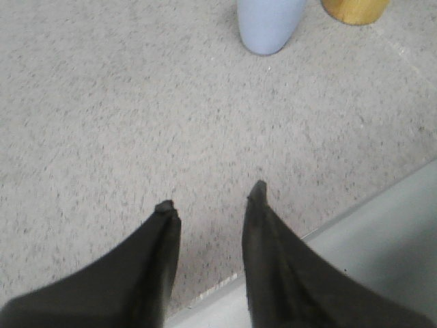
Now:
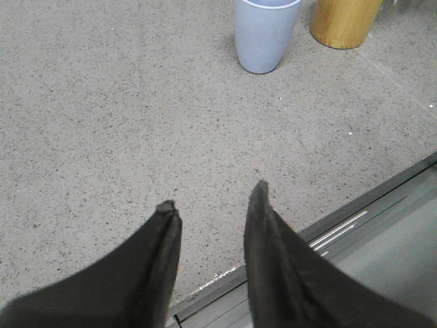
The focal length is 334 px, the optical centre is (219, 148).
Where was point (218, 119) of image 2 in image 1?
[218, 110]
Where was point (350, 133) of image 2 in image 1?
[361, 126]
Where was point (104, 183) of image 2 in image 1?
[97, 183]
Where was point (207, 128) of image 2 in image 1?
[207, 120]
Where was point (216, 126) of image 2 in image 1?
[217, 118]
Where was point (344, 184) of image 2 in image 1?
[352, 184]
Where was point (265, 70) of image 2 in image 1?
[270, 51]
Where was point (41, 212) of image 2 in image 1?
[31, 216]
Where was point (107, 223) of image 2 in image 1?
[102, 227]
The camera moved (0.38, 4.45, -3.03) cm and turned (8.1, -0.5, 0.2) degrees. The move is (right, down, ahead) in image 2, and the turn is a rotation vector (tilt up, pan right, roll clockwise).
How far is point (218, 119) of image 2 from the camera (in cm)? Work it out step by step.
In image 1: (218, 110)
Lens distortion: small
With the camera's turn undone = (218, 110) rotated by (-8.1, 0.5, -0.2) degrees = (221, 157)
Parallax in y = 157 - 119 = 38 px
Pixels from centre = 157 - 148 = 9 px
Depth = (focal length * move down - pixels from centre * move ahead) / parallax = (334 * 4.45 - 9 * (-3.03)) / 38 = (1486.3 - (-27.27)) / 38 = 1513.57 / 38 = 39.8 cm
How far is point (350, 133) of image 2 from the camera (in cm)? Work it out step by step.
In image 1: (361, 126)
Lens distortion: small
With the camera's turn undone = (361, 126) rotated by (-8.1, 0.5, -0.2) degrees = (365, 173)
Parallax in y = 173 - 133 = 40 px
Pixels from centre = 173 - 148 = 25 px
Depth = (focal length * move down - pixels from centre * move ahead) / parallax = (334 * 4.45 - 25 * (-3.03)) / 40 = (1486.3 - (-75.75)) / 40 = 1562.05 / 40 = 39.1 cm
